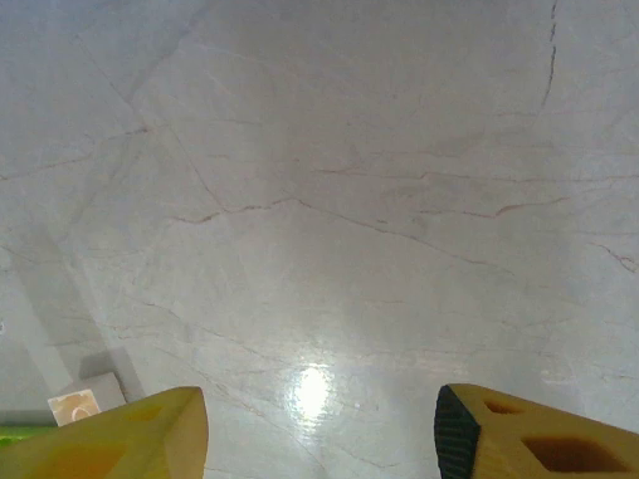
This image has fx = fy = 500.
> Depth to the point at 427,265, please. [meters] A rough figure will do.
Its depth is about 0.22 m.
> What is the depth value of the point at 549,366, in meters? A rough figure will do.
About 0.22 m from the camera.
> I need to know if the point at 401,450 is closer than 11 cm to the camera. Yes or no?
No.
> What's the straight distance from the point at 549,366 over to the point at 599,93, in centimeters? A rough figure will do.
Around 12 cm.
